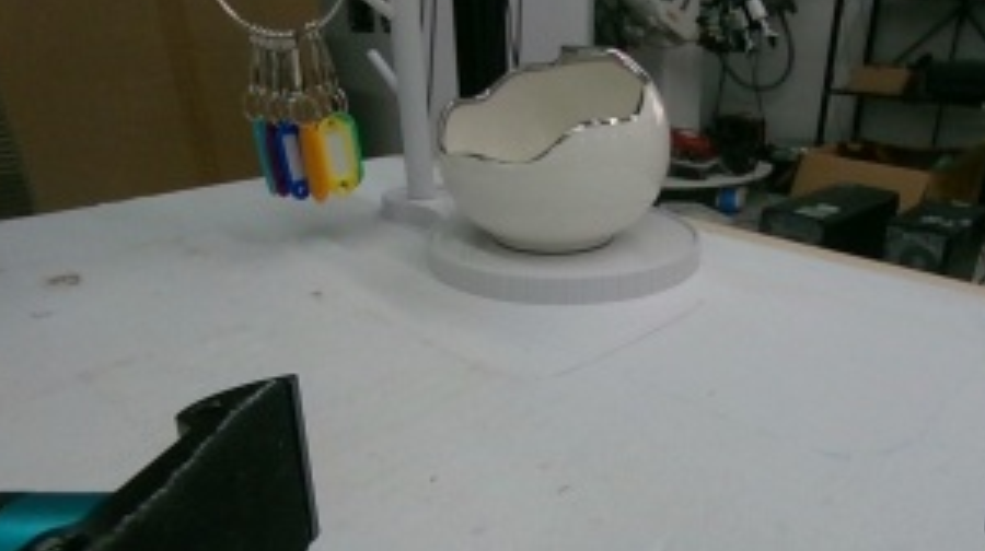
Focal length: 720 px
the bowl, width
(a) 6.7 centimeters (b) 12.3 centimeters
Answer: b
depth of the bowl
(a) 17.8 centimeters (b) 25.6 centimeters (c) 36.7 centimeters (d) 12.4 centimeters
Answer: c
